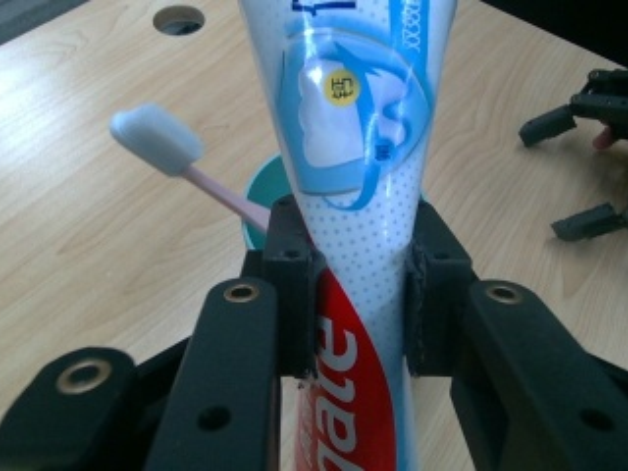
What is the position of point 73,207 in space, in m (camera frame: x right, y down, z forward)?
(-0.169, -0.020, 0.301)

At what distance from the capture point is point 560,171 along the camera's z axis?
1.152 ft

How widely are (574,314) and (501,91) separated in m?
0.22

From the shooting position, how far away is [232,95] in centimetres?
36.8

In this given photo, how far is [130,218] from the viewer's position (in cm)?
30.0

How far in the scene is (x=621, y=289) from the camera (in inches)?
11.74

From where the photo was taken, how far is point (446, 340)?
0.08 m

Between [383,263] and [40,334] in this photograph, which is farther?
[40,334]

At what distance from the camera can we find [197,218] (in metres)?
0.30

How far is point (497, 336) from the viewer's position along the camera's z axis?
64mm

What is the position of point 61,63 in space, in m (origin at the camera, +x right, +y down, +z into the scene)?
(-0.220, -0.150, 0.373)

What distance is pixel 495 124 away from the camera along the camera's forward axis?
373 millimetres

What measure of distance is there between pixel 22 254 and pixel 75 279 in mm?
42

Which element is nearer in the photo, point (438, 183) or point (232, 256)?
point (232, 256)

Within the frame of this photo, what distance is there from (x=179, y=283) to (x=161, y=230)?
43mm

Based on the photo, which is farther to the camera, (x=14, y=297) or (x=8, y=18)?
(x=8, y=18)

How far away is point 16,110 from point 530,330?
1.326 feet

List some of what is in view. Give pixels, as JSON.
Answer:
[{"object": "pink toothbrush", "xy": [173, 159]}]
